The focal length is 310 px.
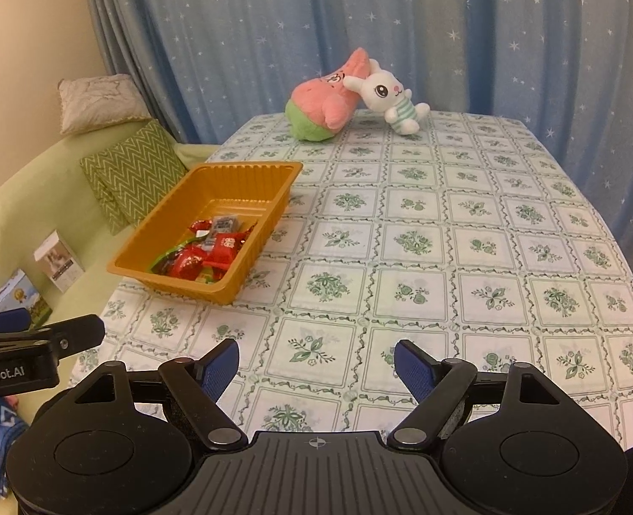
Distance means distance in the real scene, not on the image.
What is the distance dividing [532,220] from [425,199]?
0.186 m

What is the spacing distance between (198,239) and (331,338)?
0.249 m

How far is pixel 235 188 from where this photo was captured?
0.546 m

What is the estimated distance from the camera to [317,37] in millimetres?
881

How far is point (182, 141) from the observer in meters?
1.418

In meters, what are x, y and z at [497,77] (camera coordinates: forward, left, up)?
(0.696, -0.519, 0.523)

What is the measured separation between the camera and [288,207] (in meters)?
0.522

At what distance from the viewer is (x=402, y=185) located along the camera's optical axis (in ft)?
1.694

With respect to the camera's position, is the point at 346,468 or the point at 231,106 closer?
the point at 346,468

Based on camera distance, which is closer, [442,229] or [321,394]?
[321,394]

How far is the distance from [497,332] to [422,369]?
0.266 metres

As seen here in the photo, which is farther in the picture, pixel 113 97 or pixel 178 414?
pixel 113 97

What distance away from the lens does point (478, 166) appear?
54.0 cm

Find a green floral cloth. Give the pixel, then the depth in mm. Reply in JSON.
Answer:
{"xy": [424, 247], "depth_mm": 413}

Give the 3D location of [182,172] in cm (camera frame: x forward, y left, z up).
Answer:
(131.2, 60.6, 38.9)

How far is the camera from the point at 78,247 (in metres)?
1.091

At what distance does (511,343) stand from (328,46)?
1.038 meters

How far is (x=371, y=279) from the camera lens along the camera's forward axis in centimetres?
38.9
